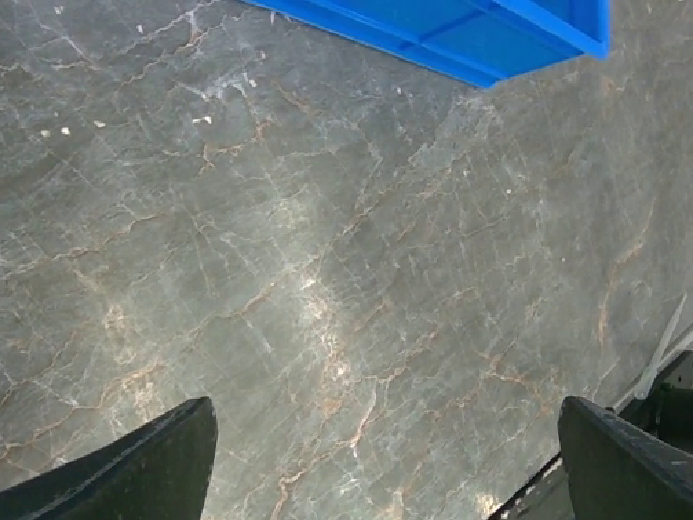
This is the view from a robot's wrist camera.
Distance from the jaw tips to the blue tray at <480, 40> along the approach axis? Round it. 25 centimetres
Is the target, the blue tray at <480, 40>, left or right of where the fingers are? right
